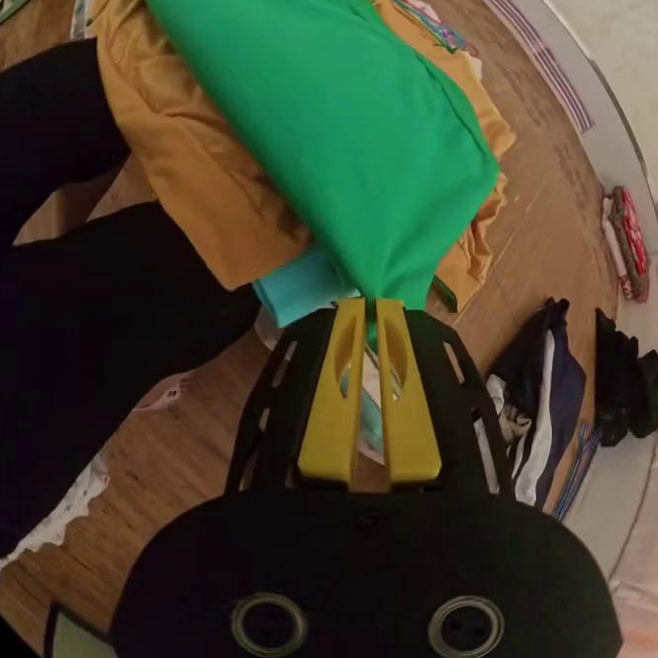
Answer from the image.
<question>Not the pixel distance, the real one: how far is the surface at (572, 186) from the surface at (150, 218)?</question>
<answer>128.7 cm.</answer>
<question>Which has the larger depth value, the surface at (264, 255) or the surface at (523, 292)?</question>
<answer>The surface at (523, 292).</answer>
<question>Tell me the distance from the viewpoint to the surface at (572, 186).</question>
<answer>69.7 cm.</answer>
